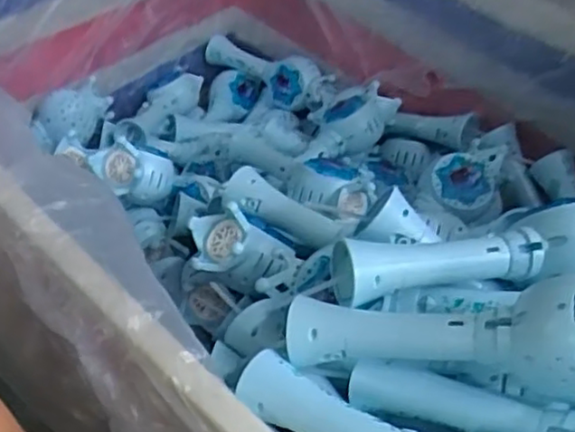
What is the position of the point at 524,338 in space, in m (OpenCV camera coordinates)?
(0.132, 0.070, 0.391)

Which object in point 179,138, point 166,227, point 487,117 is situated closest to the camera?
point 166,227

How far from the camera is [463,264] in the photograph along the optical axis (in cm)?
48.2

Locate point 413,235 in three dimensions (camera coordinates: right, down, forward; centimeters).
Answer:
(9.0, 1.5, 50.6)

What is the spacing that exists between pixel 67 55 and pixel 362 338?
0.656 meters

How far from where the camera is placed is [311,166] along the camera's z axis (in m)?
0.715

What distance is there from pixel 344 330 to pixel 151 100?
25.37 inches

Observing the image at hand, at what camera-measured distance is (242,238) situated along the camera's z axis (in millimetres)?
549

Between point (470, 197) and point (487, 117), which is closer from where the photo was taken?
point (470, 197)

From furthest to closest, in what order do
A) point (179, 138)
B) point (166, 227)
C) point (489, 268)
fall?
point (179, 138) > point (166, 227) > point (489, 268)

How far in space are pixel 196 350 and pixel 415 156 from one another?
22.63 inches

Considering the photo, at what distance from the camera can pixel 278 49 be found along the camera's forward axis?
1070mm

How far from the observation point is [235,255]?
0.549 metres

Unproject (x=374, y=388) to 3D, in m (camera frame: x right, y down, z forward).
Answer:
(0.057, 0.117, 0.452)

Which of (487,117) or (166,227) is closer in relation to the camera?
(166,227)

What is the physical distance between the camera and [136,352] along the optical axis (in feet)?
1.403

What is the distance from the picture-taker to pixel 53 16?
83.3cm

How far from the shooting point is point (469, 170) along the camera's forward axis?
75.2cm

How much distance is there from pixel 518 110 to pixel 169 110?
46.6 cm

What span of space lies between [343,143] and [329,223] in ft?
0.912

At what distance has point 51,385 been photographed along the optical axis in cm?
63.9

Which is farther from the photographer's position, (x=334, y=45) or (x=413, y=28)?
(x=334, y=45)

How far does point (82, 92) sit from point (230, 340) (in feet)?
1.794
